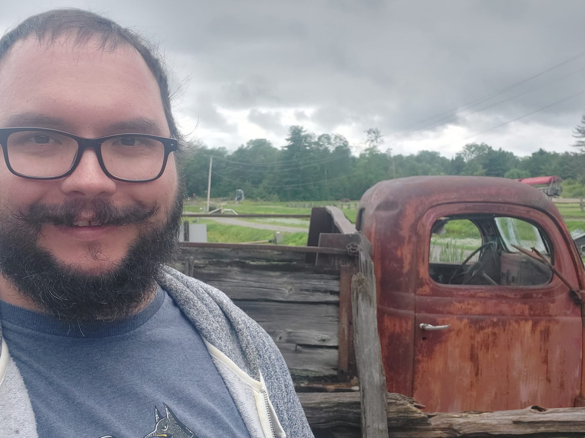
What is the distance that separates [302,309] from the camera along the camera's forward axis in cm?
241

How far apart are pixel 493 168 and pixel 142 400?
14293 millimetres

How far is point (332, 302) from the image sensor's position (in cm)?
242

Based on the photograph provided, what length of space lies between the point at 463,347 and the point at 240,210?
45.1ft

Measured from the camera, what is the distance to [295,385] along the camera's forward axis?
242 centimetres

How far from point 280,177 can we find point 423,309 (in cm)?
3388

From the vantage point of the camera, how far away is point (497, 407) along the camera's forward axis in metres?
2.65

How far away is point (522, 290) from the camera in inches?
106

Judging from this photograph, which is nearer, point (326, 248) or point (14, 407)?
point (14, 407)

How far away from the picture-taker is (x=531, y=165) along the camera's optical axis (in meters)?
15.6

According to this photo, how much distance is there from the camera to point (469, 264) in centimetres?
353

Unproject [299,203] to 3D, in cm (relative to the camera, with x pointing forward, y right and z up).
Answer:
(2089, 29, 69)

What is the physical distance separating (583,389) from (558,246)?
841 mm

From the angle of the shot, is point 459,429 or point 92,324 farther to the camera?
point 459,429

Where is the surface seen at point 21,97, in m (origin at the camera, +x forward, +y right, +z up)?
(1.01, -0.61, 0.27)

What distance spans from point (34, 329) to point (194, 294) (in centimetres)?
45

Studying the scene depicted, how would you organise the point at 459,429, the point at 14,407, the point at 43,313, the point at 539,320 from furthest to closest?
the point at 539,320, the point at 459,429, the point at 43,313, the point at 14,407

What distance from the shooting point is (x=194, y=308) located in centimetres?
128

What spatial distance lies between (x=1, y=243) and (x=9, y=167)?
0.57ft

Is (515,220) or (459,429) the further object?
(515,220)

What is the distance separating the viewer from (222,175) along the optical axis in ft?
113

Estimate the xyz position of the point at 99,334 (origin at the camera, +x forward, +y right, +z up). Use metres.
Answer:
(1.05, -0.45, -0.27)

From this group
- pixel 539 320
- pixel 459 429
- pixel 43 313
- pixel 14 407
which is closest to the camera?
pixel 14 407
